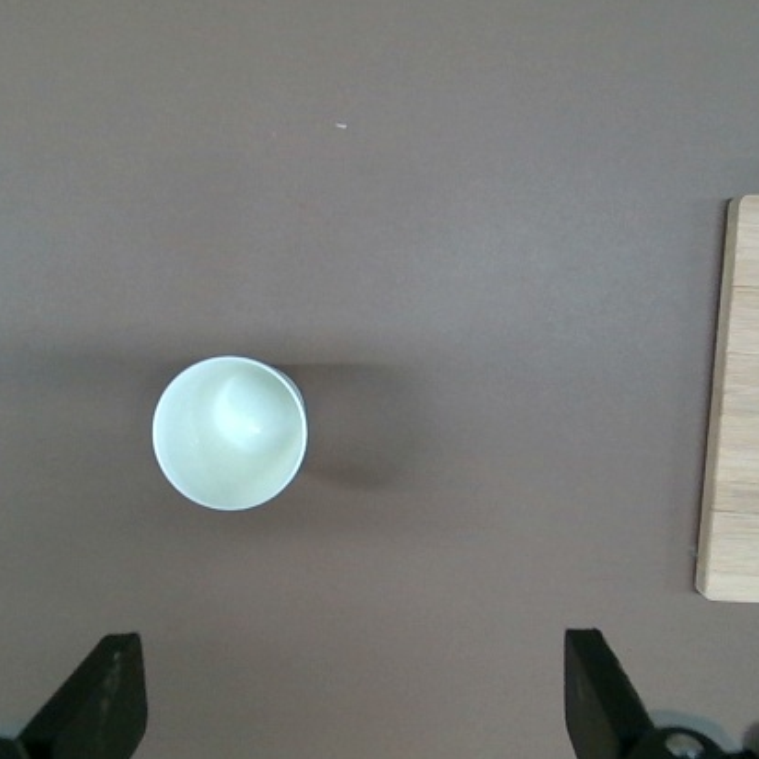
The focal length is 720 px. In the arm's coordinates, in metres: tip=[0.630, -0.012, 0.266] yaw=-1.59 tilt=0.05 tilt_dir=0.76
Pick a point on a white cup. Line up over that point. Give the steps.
White cup: pixel (231, 417)
Spot straight below the gripper: (394, 446)
Offset right in the picture ≈ -0.097 m
Offset up in the picture ≈ 0.020 m
Picture right, in the arm's axes = (cos(yaw), sin(yaw)) = (cos(-1.59), sin(-1.59)) = (-0.019, -1.000)
Picture up, in the arm's axes = (-sin(yaw), cos(yaw)) = (1.000, -0.019)
Move = offset right · picture right + offset up · picture up = -0.097 · (-0.019, -1.000) + 0.020 · (1.000, -0.019) = (0.022, 0.097) m
New position = tip + move = (0.630, -0.012) + (0.022, 0.097) = (0.652, 0.085) m
Length of the move = √(0.022² + 0.097²) = 0.099 m
Lined up already (within 0.02 m)? 0.099 ≥ 0.02, so no
